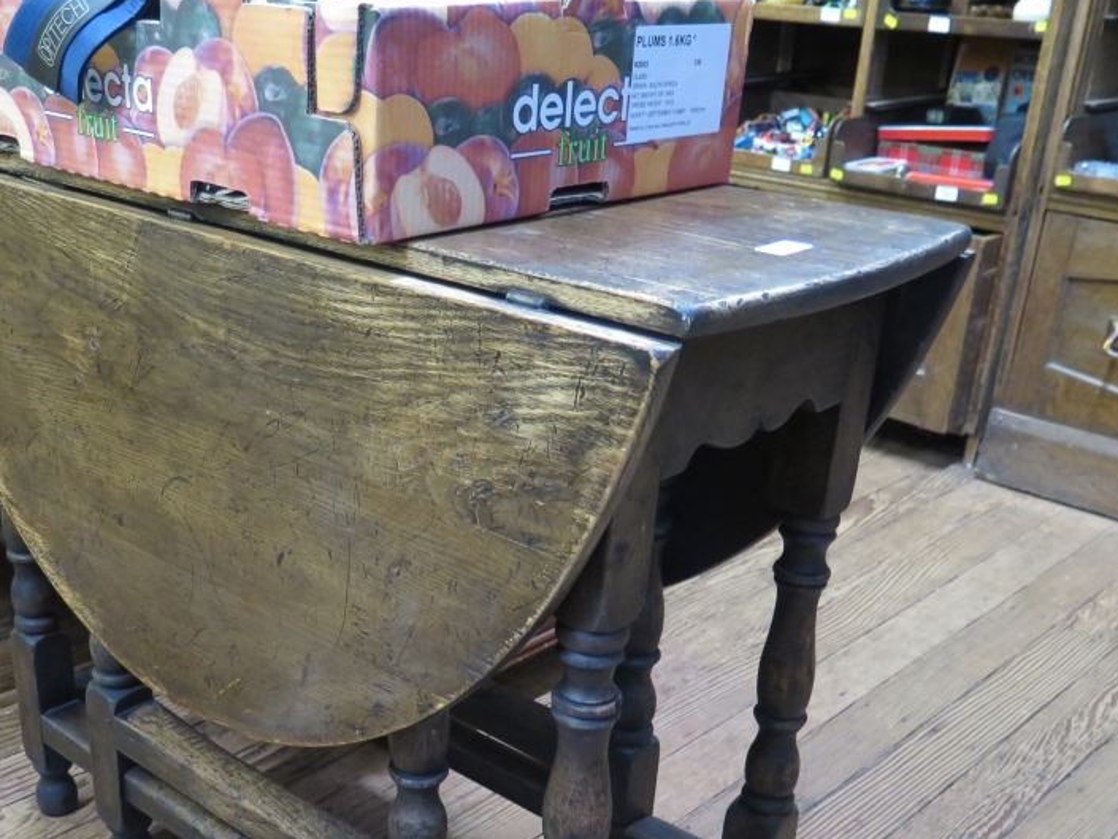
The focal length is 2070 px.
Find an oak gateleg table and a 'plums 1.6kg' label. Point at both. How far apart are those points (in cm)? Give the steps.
Oak gateleg table: pixel (422, 544), depth: about 161.5 cm
'plums 1.6kg' label: pixel (677, 80), depth: about 175.1 cm
Gap across the image: about 45.1 cm
Depth gap = 175.1 - 161.5 = 13.6 cm
Distance = sqrt(gap across the image^2 + depth gap^2) = sqrt(45.1^2 + 13.6^2) = 47.1 cm
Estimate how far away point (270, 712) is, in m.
1.823
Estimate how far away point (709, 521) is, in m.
1.922
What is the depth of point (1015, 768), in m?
2.430
